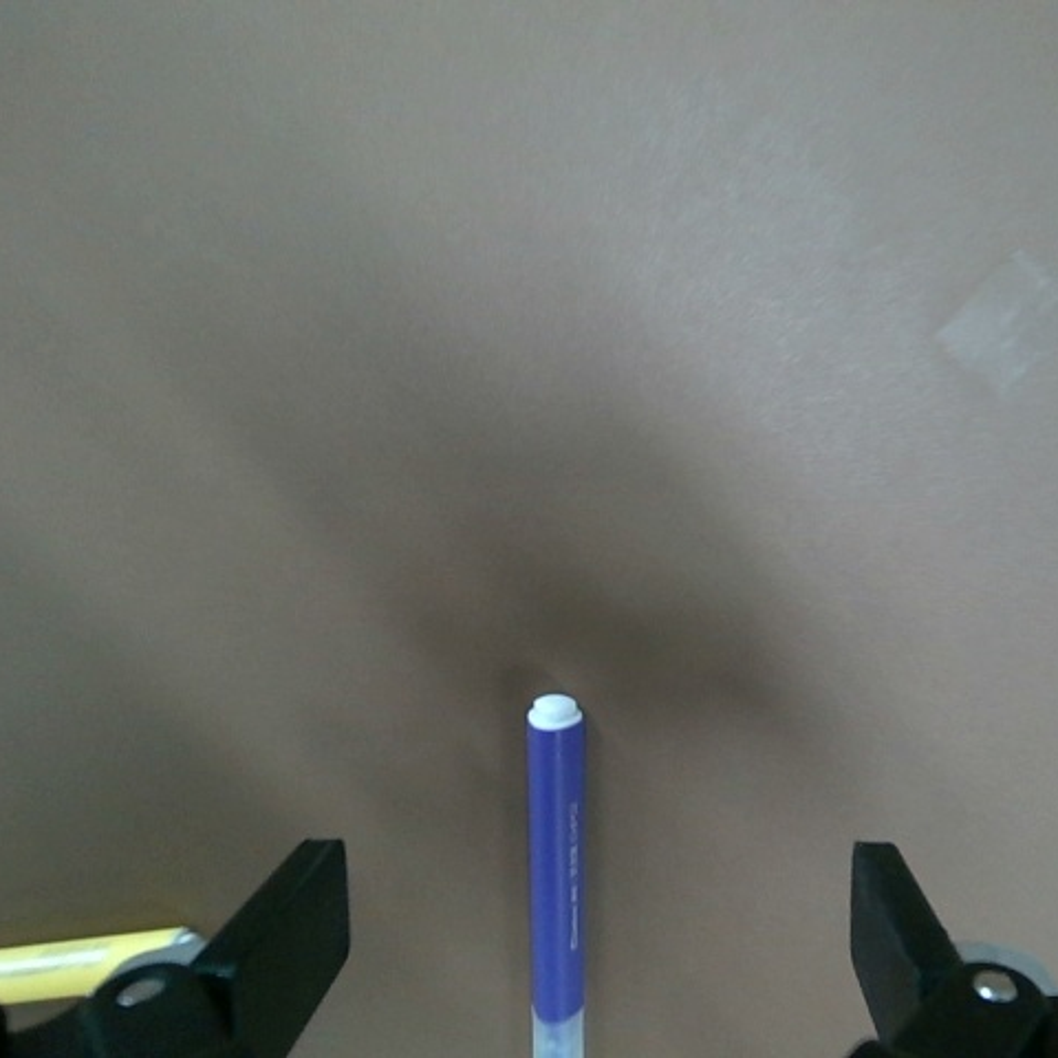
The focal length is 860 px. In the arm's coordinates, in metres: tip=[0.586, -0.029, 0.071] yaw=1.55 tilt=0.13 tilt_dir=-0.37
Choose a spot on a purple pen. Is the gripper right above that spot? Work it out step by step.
Purple pen: pixel (552, 721)
Where the gripper would land: (630, 701)
Gap right in the image ≈ -0.022 m
Gap up in the image ≈ -0.003 m
Image right, in the arm's axes = (cos(yaw), sin(yaw)) = (cos(1.55), sin(1.55)) = (0.021, 1.000)
Image up, in the arm's axes = (-sin(yaw), cos(yaw)) = (-1.000, 0.021)
Move = gap right × image right + gap up × image up = -0.022 × (0.021, 1.000) + (-0.003) × (-1.000, 0.021) = (0.003, -0.022) m
Target = tip + move = (0.586, -0.029) + (0.003, -0.022) = (0.589, -0.051) m
Length of the move = √(0.003² + (-0.022)²) = 0.022 m
Lined up (within 0.02 m)? 0.022 ≥ 0.02, so no
